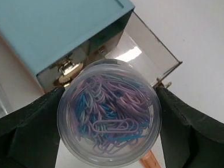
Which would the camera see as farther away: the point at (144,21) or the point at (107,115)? point at (144,21)
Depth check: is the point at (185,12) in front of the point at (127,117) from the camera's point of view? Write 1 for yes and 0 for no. 0
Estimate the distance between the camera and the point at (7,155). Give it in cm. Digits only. 7.6
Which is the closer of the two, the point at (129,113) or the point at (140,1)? point at (129,113)
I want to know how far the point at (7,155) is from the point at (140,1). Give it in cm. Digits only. 46.7
